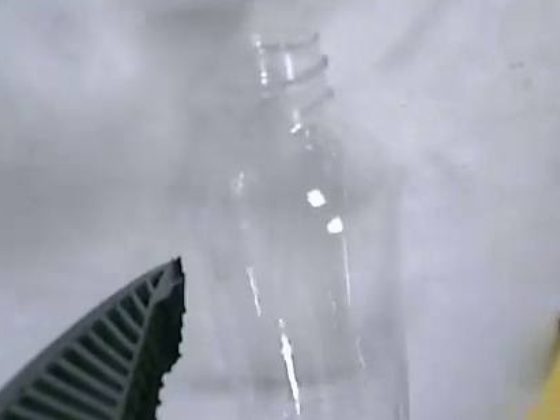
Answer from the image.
Give the depth of the surface at [217, 86] relative to the camera. (in centimetres)
The depth is 14.3 cm.
the depth at the surface at [68, 138]? (in centimetres)
Maybe 14.5 cm.
What's the camera depth reading for the surface at [168, 272]? (in centimetres)
It's roughly 12.5 cm from the lens.
